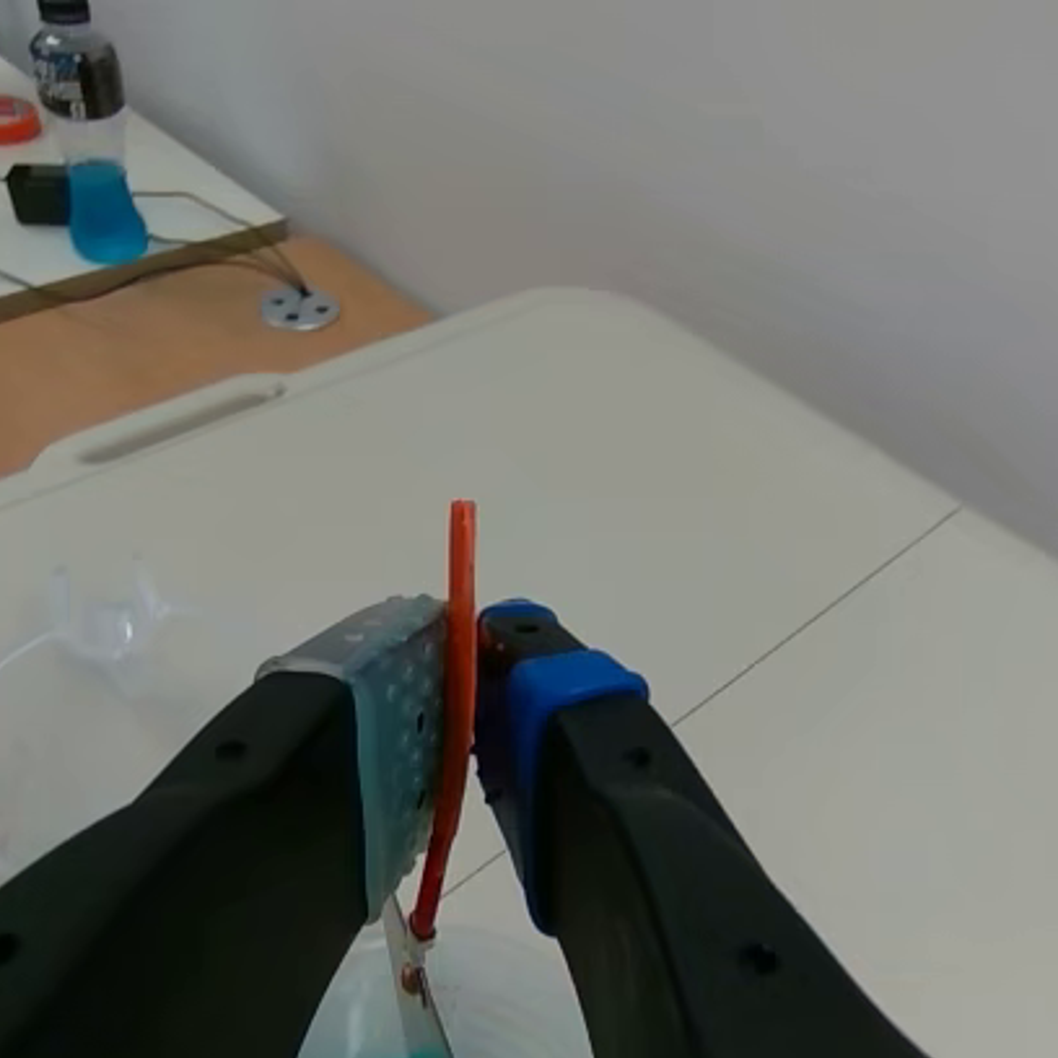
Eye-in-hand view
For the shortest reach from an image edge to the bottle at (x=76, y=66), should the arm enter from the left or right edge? left
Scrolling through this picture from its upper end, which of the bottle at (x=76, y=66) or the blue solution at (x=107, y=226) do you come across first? the bottle
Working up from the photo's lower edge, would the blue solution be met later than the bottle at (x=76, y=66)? no
